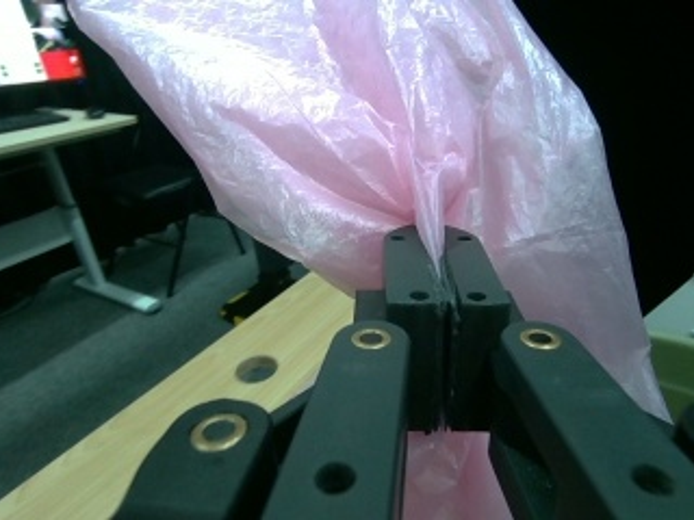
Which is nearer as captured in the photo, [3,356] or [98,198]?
[3,356]

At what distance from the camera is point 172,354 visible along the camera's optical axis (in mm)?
1673

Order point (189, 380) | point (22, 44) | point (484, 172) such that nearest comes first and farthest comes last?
point (484, 172) → point (189, 380) → point (22, 44)

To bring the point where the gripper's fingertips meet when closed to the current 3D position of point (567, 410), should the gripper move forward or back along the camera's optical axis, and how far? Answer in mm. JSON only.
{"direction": "back", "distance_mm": 55}

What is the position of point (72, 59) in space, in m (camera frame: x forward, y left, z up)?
(1.878, 1.033, 0.761)

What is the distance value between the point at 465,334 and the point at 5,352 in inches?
83.81

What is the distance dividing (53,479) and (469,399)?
0.507 meters

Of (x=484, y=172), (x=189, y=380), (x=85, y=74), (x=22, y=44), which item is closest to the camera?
(x=484, y=172)

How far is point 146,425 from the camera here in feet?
1.666

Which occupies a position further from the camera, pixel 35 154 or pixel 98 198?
pixel 98 198

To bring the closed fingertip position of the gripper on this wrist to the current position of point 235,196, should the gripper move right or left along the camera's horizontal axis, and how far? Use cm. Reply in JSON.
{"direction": "left", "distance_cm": 5.0}

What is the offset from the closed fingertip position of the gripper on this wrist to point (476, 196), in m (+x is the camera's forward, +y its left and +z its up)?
(0.015, -0.015, 0.025)

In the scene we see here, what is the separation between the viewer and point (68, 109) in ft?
6.081

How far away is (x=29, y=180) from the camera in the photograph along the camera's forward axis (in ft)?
6.234

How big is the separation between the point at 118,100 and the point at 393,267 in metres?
2.413

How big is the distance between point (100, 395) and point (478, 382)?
169.3 cm

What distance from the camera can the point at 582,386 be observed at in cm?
6.2

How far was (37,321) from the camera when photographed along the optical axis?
6.363ft

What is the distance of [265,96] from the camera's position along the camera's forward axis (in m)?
0.125

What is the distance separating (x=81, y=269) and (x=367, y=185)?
2410mm

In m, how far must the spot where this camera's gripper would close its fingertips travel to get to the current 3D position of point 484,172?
0.039

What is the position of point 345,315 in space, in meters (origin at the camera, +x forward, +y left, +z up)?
(0.649, 0.000, -0.076)

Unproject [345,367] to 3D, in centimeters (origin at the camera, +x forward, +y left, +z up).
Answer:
(6.8, 0.0, -1.5)

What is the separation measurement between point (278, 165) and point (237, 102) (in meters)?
0.019

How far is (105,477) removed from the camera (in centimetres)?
45.5

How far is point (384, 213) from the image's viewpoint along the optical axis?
124 millimetres

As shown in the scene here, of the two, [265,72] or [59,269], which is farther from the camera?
[59,269]
